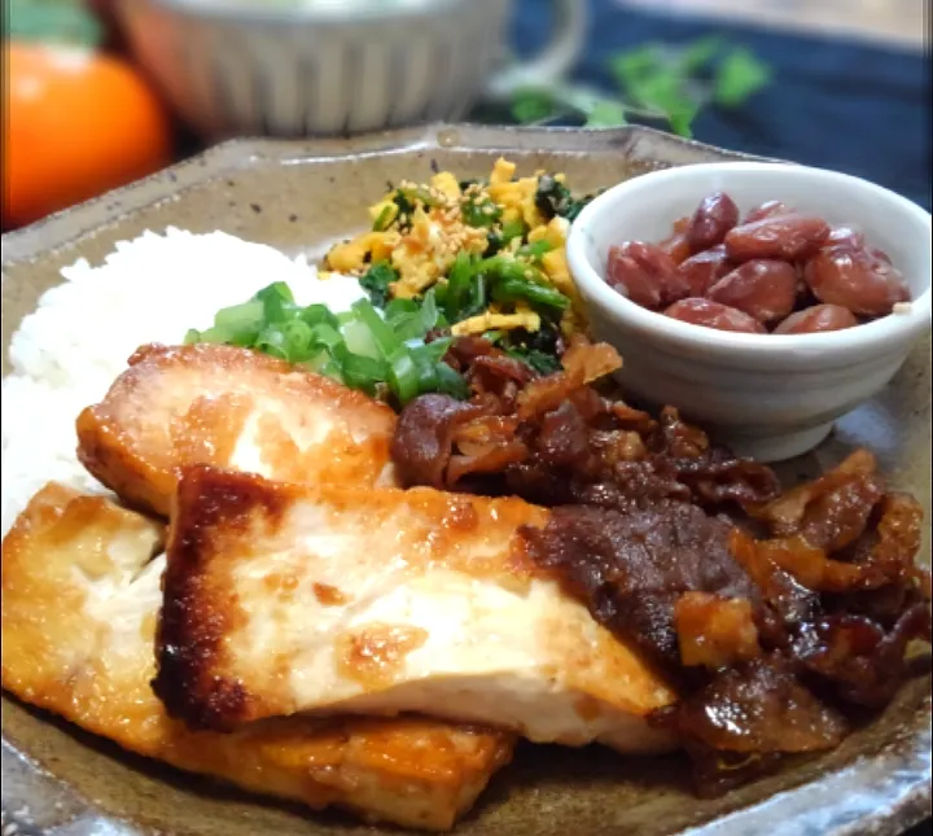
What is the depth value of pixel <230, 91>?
43 centimeters
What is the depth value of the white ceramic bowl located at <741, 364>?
34 centimeters
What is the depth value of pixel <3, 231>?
44 centimeters
